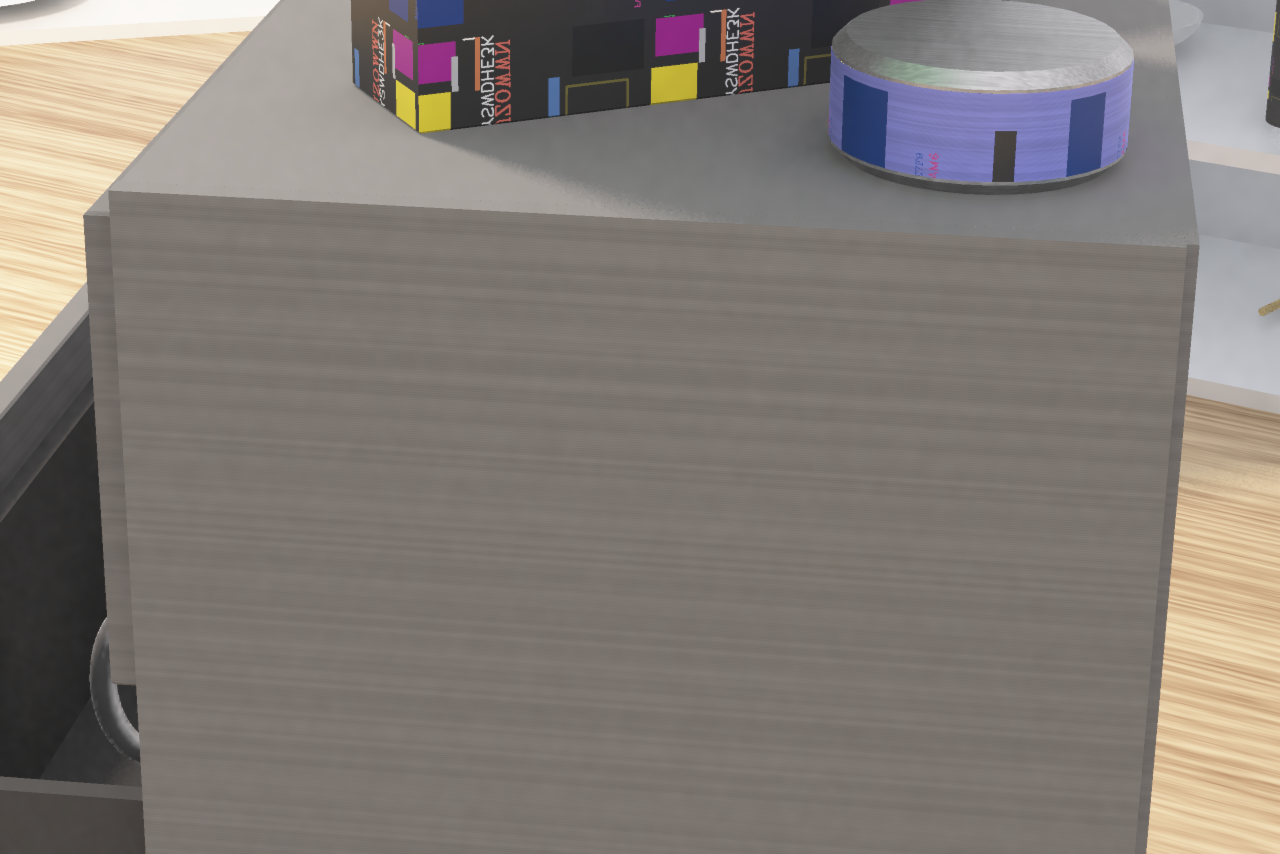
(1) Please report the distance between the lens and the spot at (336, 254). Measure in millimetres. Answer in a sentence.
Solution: The spot at (336, 254) lies at roughly 837 millimetres from the camera.
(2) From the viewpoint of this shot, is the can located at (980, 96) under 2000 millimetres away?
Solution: Yes
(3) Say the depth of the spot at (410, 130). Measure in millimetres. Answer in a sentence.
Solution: From the lens, the spot at (410, 130) is about 894 millimetres away.
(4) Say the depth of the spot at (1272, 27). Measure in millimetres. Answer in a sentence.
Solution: Measured from the camera, the spot at (1272, 27) is 2193 millimetres away.
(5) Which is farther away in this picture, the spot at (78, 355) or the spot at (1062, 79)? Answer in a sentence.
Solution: Depth comparison of the spot at (78, 355) and the spot at (1062, 79): the farther is the spot at (78, 355).
